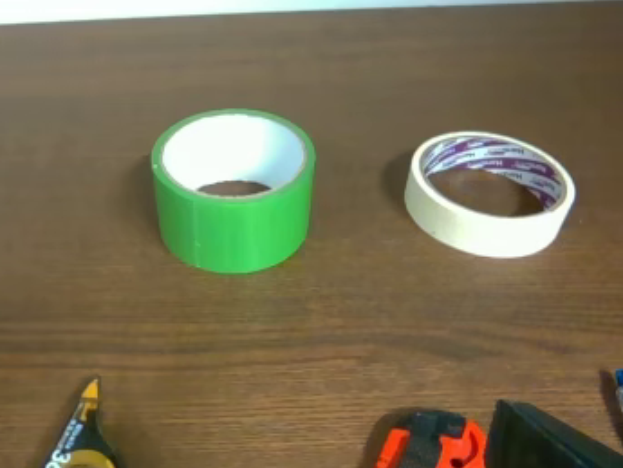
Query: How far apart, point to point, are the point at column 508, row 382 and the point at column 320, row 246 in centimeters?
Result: 11.7 centimetres
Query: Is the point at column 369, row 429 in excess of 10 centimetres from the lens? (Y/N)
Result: Y
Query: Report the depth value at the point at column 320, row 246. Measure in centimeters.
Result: 34.2 centimetres
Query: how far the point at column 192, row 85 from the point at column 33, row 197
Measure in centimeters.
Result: 17.4 centimetres
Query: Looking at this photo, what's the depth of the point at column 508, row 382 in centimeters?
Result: 28.7 centimetres
